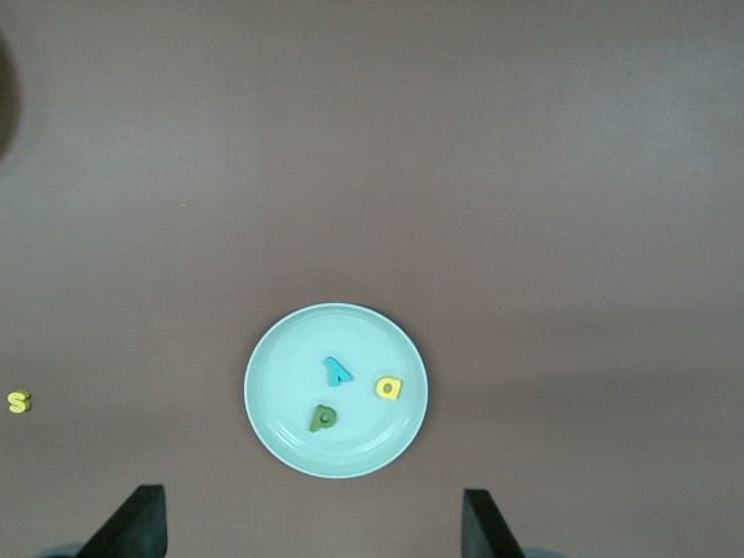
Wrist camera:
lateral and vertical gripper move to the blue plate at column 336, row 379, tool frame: 0.3 cm left, 5.6 cm down.
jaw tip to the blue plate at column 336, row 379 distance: 39.6 cm.
